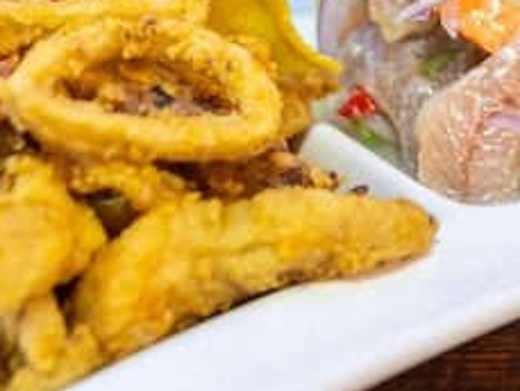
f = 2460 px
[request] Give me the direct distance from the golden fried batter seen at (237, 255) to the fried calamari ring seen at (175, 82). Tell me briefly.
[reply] About 4.6 cm apart.
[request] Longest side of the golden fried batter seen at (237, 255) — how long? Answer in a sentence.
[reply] I'd put the golden fried batter seen at (237, 255) at 7.0 cm.
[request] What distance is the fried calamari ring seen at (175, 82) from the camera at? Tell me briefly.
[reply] 51.6 cm or so.
